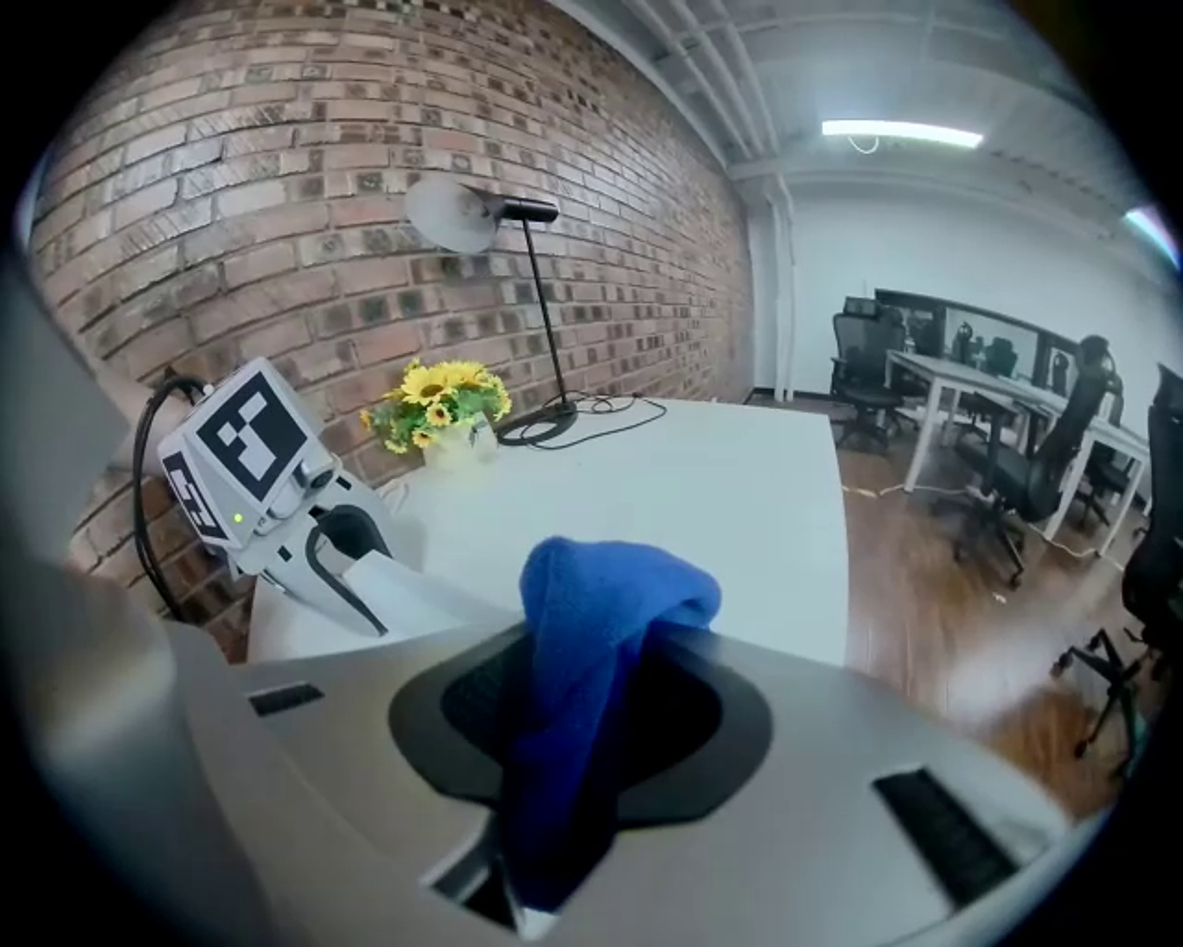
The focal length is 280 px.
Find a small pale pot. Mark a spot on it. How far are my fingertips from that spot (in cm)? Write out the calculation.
Where the fingertips would meet: pixel (570, 602), depth: about 10.7 cm
Small pale pot: pixel (463, 442), depth: about 41.9 cm
Forward = object depth - fingertip depth = 41.9 - 10.7 = 31.2 cm
Right of the fingertips: about -19.0 cm
Down from the fingertips: about -9.7 cm
Distance = sqrt(forward^2 + right^2 + down^2) = sqrt(31.2^2 + (-19.0)^2 + (-9.7)^2) = 37.8 cm
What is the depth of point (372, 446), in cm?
40.8
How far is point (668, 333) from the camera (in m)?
1.146
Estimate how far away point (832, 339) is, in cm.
226.1
